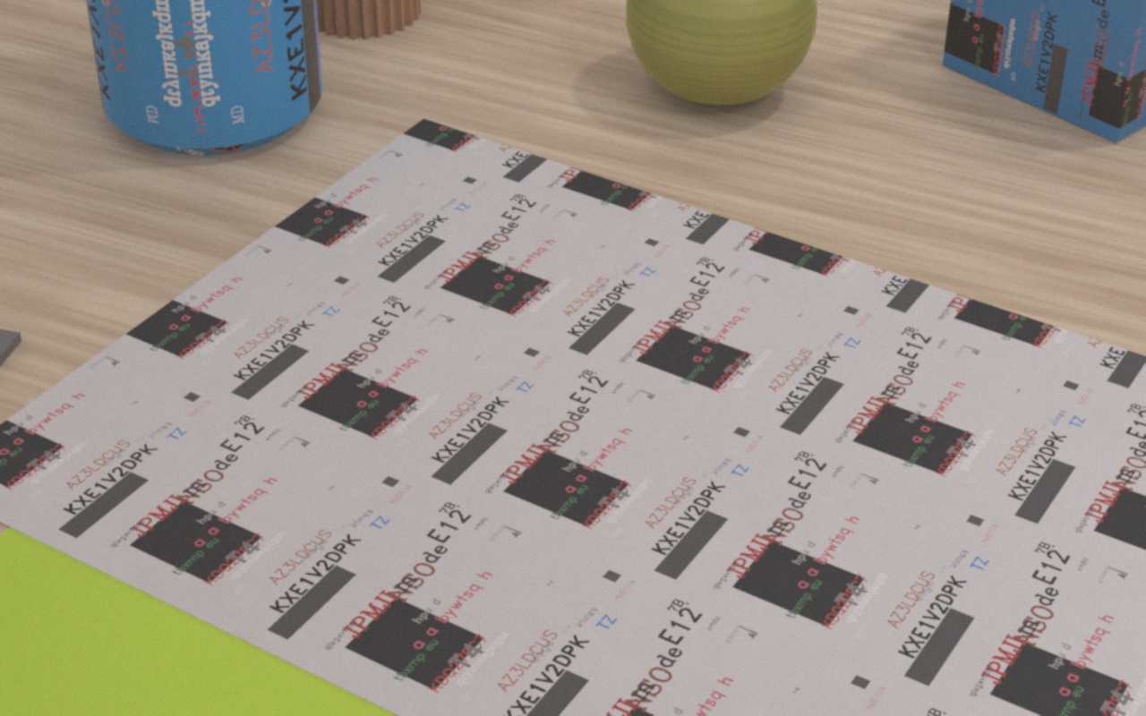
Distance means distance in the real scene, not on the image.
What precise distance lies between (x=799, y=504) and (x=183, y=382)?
16.2cm

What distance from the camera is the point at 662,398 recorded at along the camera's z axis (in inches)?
20.36

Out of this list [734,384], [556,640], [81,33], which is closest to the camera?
[556,640]

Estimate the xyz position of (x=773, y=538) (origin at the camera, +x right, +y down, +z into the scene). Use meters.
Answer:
(0.047, 0.042, 0.474)

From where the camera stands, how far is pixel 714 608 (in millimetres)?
455

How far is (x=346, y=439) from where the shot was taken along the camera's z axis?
1.650 ft

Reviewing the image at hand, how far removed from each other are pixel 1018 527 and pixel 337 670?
164mm

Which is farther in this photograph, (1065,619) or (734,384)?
(734,384)

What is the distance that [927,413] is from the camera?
51.3 centimetres

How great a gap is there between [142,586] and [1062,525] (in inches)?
8.47

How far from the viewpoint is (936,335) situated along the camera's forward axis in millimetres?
540

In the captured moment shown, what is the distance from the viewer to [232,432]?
0.505 metres

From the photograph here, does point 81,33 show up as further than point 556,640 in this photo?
Yes

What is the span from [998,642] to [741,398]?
0.334ft

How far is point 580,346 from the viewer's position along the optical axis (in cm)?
53.5

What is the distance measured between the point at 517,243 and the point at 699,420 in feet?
0.309

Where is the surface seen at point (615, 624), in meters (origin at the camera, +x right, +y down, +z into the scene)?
(0.009, 0.060, 0.451)

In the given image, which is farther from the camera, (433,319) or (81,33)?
(81,33)

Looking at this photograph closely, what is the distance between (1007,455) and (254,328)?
200mm

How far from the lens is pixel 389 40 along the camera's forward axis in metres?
0.675

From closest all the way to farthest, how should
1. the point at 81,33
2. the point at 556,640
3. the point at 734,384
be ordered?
the point at 556,640, the point at 734,384, the point at 81,33

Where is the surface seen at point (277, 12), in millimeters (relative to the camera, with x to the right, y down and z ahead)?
(-87, -102, 593)

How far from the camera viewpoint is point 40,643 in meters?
0.445
